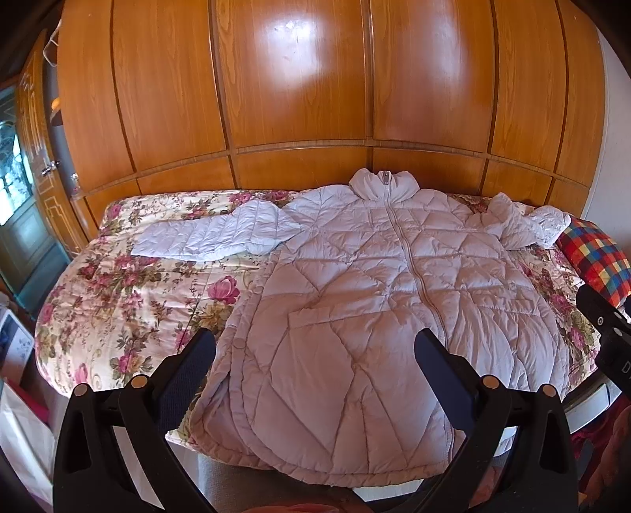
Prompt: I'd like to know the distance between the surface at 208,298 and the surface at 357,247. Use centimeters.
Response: About 28.4 centimeters

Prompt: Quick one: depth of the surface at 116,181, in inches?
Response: About 26.8 inches

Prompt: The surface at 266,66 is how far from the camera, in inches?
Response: About 19.1 inches

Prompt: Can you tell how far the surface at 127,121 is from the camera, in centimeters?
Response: About 54.3 centimeters

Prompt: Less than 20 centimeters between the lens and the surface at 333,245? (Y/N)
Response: N

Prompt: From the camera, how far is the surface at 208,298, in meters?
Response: About 0.404 meters

